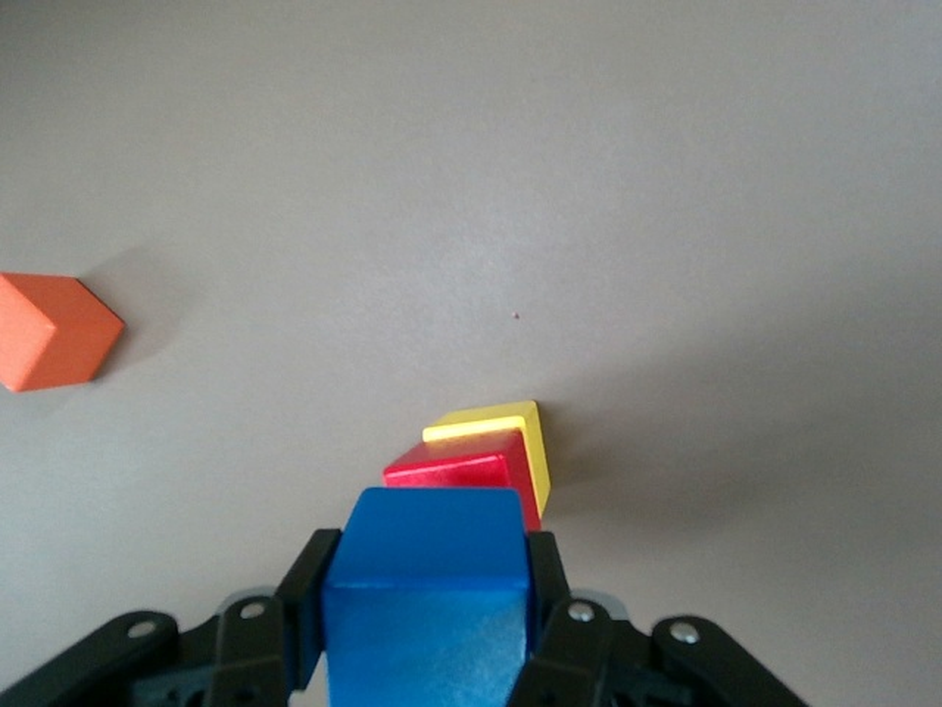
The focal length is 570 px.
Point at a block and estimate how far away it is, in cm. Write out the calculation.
Pixel: (61, 332)
Edge pixels: (61, 276), (61, 385)
Span in pixels = 385 - 276 = 109 px
Real span ≈ 6.6 cm
Distance from the camera = focal length × real span / span in pixels = 570 × 6.6 / 109 = 34.5 cm
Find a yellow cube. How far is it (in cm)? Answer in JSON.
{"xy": [515, 416], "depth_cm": 26.0}
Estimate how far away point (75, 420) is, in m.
0.365
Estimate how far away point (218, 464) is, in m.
0.344
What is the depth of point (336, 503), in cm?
32.9
